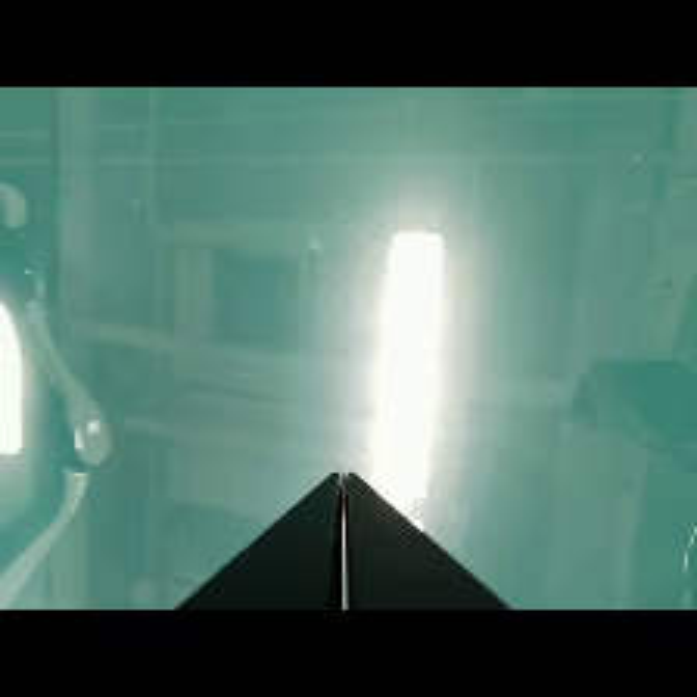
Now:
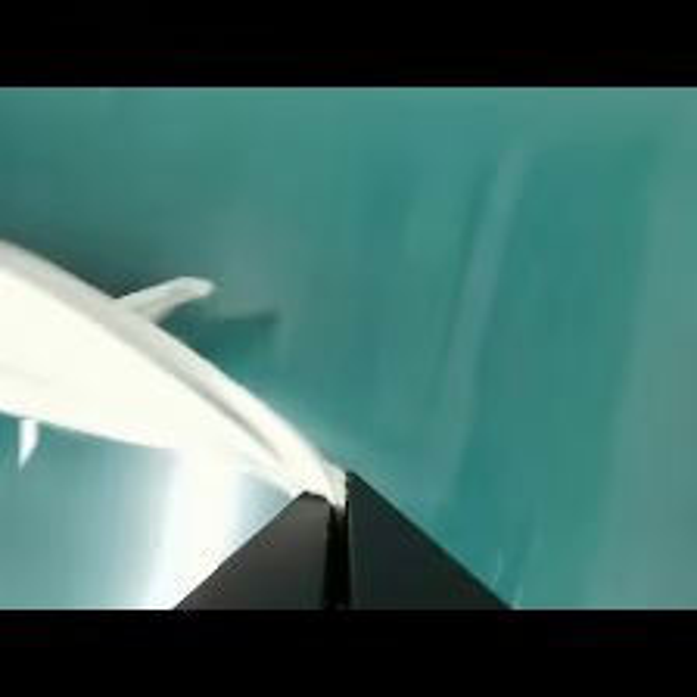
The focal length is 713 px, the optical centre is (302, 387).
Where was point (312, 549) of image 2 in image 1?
on the gripper
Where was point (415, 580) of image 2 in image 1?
on the gripper
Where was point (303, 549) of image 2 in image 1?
on the gripper
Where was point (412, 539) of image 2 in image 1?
on the gripper
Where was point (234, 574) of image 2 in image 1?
on the gripper
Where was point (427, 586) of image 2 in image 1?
on the gripper
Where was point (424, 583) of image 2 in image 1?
on the gripper
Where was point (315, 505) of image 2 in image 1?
on the gripper
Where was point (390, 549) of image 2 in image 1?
on the gripper
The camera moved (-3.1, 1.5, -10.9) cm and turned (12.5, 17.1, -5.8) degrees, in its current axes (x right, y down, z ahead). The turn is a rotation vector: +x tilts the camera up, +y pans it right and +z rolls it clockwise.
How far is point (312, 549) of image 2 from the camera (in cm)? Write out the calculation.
In image 1: it moves with the camera, so can't triangulate
Depth ≈ 12.5 cm
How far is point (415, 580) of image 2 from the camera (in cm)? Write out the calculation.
In image 1: it moves with the camera, so can't triangulate
Depth ≈ 11.2 cm
